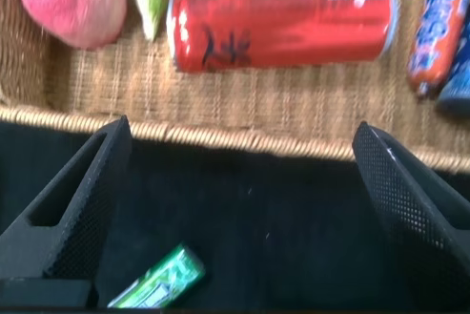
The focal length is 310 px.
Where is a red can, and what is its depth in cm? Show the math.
Position in the image: (283, 23)
Opposite edges: (170, 32), (392, 17)
Apparent size = sqrt((392 - 170)**2 + (32 - 17)**2) = 223 px
Actual size ~ 14.7 cm
Depth = focal length * actual size / apparent size = 310 * 14.7 / 223 = 20.4 cm
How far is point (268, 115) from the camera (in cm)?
25.7
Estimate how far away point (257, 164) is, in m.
0.258
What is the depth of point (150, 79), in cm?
26.2
